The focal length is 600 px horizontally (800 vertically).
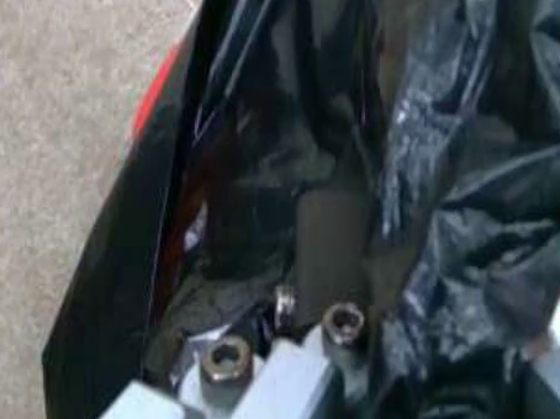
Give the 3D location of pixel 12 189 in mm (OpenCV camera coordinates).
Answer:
(-146, -9, 339)

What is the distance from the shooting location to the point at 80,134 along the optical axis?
1.165 ft

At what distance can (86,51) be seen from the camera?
0.363 m

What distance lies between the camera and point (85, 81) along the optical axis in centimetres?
36.0

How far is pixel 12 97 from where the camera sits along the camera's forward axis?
346mm

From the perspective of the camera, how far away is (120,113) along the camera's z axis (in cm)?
36.5

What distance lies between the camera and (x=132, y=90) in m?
0.369

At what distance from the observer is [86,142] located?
35.6 centimetres

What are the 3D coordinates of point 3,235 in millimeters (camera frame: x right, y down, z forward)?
(-148, 10, 334)

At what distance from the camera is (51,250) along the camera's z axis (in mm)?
342

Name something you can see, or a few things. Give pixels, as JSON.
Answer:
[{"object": "black bag", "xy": [469, 41]}]
